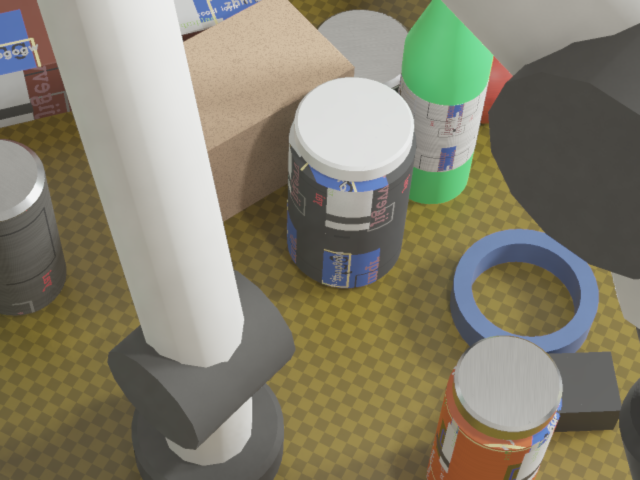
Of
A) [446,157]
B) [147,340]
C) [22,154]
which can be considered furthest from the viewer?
[446,157]

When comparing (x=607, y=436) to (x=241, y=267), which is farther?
(x=241, y=267)

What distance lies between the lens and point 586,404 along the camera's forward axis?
89.3cm

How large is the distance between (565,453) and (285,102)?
0.30 meters

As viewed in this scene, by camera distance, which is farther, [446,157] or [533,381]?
[446,157]

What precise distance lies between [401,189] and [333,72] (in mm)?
116

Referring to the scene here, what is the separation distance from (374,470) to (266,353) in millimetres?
159

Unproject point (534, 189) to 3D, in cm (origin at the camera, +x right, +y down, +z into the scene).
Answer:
(6.6, -1.5, 41.8)

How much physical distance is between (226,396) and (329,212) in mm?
174

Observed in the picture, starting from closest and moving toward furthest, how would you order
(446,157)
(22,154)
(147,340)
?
(147,340), (22,154), (446,157)

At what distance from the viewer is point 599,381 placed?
0.90 meters

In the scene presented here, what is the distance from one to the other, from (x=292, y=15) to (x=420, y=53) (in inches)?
5.16

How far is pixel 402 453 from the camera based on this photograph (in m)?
0.90

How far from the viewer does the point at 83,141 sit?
2.085 ft

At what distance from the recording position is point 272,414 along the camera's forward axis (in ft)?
2.87

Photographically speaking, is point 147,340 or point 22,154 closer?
point 147,340

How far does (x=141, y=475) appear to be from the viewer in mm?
877

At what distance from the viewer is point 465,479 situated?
0.82 meters

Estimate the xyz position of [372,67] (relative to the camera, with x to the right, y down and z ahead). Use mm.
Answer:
(40, -131, 1039)

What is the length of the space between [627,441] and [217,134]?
503mm

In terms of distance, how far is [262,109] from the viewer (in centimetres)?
93.8

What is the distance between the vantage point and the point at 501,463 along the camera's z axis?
78.5cm

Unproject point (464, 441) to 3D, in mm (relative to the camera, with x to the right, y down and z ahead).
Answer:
(83, 115, 782)
